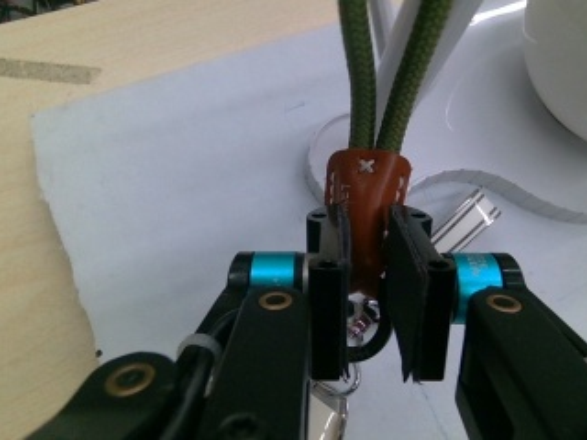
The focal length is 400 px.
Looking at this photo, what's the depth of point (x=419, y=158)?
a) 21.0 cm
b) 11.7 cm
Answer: a
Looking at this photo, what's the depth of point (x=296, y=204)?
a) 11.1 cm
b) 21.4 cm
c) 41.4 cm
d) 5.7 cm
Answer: b
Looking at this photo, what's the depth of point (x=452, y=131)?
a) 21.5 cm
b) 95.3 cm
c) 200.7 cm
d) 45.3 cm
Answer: a
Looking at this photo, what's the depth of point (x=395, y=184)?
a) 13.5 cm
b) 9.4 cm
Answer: b
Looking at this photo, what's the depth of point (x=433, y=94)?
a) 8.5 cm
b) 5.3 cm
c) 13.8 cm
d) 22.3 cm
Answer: d
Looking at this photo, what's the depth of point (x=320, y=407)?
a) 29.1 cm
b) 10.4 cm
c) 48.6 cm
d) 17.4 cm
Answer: d
